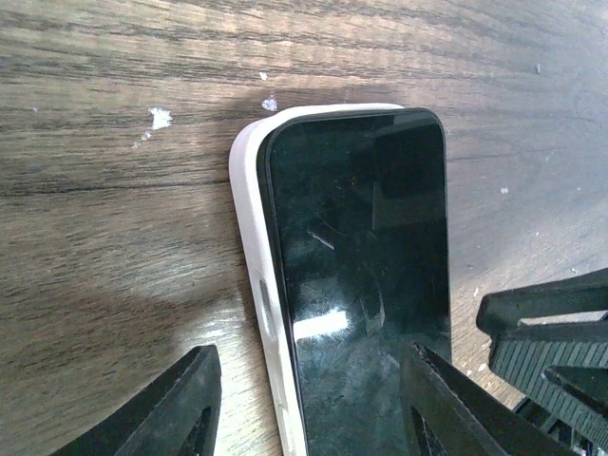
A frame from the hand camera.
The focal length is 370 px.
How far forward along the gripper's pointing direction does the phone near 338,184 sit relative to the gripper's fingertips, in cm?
approximately 3.4 cm
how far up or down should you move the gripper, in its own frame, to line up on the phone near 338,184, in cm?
up 3.7 cm
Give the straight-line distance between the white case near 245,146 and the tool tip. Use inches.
approximately 2.3 in
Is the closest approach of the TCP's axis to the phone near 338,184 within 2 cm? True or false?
false
